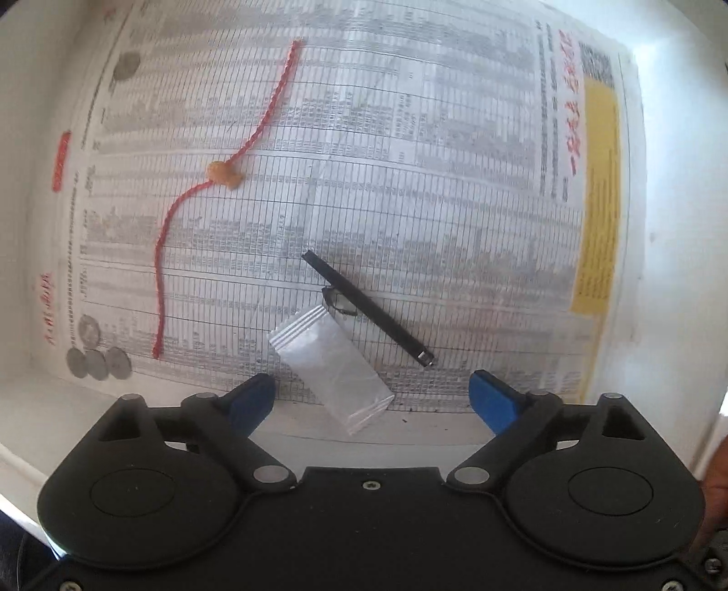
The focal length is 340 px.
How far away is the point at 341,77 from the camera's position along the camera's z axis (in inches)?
5.12

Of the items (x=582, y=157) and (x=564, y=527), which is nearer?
(x=564, y=527)

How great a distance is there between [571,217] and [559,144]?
3.7 centimetres

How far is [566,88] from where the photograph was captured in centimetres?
13.4

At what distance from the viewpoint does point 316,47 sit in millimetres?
127

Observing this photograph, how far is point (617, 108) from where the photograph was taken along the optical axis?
0.136m

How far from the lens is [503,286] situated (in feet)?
0.477

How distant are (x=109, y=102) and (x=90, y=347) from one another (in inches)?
5.40

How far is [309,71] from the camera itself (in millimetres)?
129

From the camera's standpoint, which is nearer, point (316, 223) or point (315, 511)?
point (315, 511)

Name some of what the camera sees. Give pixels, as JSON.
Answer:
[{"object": "newspaper", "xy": [408, 182]}]

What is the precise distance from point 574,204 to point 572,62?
0.087 meters

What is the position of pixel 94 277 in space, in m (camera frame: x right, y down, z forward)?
(-0.147, -0.009, 0.135)

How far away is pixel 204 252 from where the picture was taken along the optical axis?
0.139 m

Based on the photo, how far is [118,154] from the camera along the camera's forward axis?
12.8 centimetres

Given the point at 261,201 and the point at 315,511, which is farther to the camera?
the point at 261,201

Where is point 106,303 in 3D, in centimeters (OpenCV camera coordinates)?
(-13.9, 0.4, 13.8)

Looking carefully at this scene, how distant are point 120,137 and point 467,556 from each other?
210 mm
